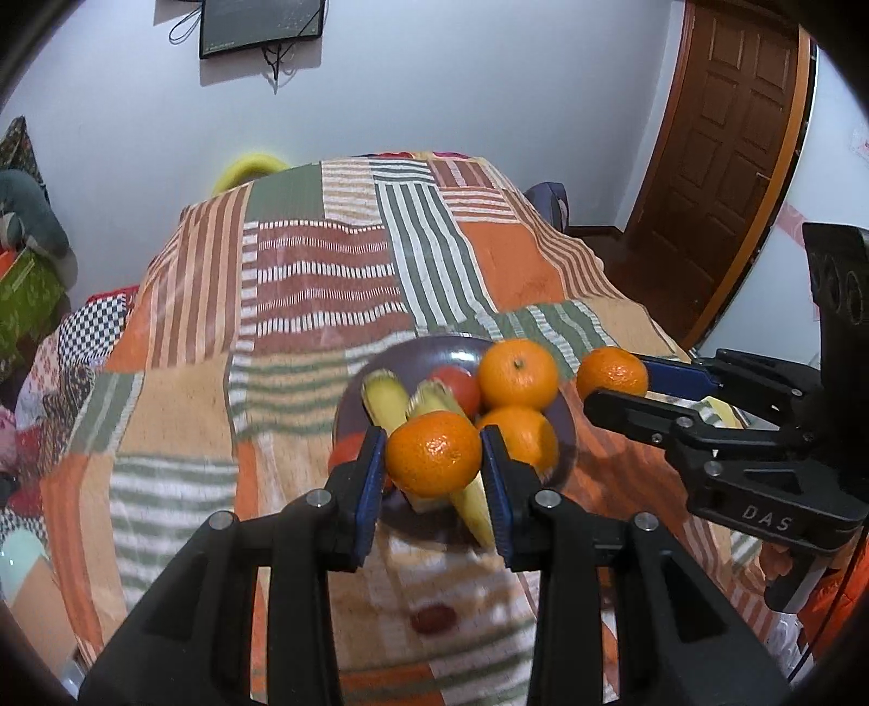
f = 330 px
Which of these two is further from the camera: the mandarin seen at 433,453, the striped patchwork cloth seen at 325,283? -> The striped patchwork cloth, it's more distant.
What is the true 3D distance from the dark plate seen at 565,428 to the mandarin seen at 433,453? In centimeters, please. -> My estimate is 19.3 centimeters.
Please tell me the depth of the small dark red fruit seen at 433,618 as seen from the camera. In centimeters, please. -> About 15.2 centimeters.
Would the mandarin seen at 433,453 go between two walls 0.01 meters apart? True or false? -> False
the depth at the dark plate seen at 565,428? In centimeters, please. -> The camera is 25.6 centimeters from the dark plate seen at 565,428.
